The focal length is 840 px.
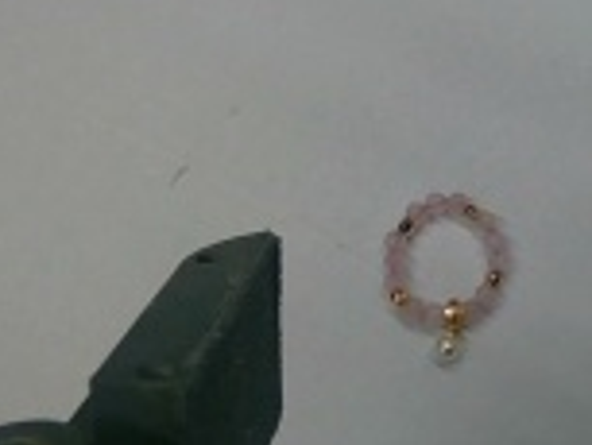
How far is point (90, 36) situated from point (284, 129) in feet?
0.192

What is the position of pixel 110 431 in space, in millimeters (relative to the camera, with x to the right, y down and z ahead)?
(-15, 17, 71)

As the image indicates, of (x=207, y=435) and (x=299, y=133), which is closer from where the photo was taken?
(x=207, y=435)

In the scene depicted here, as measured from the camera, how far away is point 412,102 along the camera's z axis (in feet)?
0.595

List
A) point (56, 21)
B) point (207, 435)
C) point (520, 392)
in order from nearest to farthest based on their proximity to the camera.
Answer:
point (207, 435), point (520, 392), point (56, 21)

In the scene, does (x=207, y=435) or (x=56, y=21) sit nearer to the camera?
(x=207, y=435)

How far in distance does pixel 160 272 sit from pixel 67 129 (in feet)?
0.149

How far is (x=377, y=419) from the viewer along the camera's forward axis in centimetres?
15.9

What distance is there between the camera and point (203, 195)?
188 mm

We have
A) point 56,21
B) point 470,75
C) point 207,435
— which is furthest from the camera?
point 56,21

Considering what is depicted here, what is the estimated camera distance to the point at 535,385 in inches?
5.98

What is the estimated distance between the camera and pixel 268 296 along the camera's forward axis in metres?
0.098

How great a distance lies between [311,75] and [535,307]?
0.241ft

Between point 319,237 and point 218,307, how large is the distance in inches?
3.65

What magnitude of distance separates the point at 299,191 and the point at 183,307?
0.324 feet

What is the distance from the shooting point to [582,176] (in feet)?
0.537

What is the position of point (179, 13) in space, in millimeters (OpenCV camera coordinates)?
(-27, -50, 209)

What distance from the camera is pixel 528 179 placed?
16.7 centimetres

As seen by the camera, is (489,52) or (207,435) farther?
(489,52)

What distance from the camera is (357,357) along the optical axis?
164 mm

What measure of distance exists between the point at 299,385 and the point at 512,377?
4.1 centimetres

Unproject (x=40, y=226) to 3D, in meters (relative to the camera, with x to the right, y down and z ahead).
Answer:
(-0.056, 0.001, 0.198)

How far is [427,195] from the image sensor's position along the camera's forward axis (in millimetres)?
172
